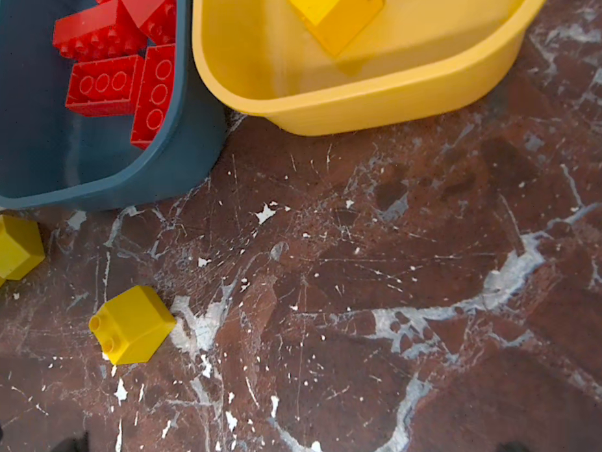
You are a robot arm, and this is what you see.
| depth at the lone yellow lego @ x=132, y=324 (cm) | 26 |
| distance from camera to point x=171, y=430 (cm) | 26 |
| the teal tub @ x=34, y=19 z-depth (cm) | 32 |
| Euclidean distance the red legos @ x=113, y=31 to the lone yellow lego @ x=132, y=324 (cm) | 19 |
| estimated depth of point x=110, y=378 (cm) | 29 |
| depth to point x=280, y=13 (cm) | 28 |
